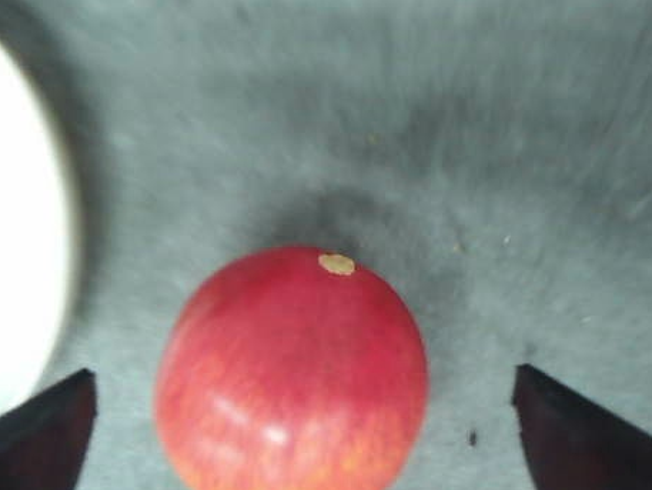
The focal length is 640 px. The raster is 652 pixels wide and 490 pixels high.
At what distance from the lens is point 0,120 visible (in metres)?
0.26

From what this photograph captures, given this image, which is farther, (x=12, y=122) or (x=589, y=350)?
(x=12, y=122)

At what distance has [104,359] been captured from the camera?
0.26 metres

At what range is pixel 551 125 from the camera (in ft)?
0.65

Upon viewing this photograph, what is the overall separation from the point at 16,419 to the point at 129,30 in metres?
0.18

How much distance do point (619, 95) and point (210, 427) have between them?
14.9 cm

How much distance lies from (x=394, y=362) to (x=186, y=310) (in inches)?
2.39

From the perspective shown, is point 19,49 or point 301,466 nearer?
point 301,466

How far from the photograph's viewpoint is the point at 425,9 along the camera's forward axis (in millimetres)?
208

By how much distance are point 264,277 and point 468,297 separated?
2.87 inches

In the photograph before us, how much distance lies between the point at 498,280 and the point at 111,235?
0.492 ft

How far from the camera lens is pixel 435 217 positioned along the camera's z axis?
0.698 ft

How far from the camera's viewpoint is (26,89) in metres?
0.23

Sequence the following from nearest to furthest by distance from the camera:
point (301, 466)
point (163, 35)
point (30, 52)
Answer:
point (301, 466) → point (163, 35) → point (30, 52)

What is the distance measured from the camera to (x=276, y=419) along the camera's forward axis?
157mm

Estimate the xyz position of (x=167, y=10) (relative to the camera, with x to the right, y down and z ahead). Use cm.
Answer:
(-6.0, -8.8, 24.0)

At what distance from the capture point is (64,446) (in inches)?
4.23

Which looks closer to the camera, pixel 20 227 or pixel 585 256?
pixel 585 256

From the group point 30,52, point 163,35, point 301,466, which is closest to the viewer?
point 301,466

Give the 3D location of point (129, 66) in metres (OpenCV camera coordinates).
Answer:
(-0.076, -0.069, 0.247)

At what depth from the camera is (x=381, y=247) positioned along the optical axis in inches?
8.65

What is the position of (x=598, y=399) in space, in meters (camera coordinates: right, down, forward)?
(0.083, 0.047, 0.201)

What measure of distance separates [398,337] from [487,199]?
2.36 inches
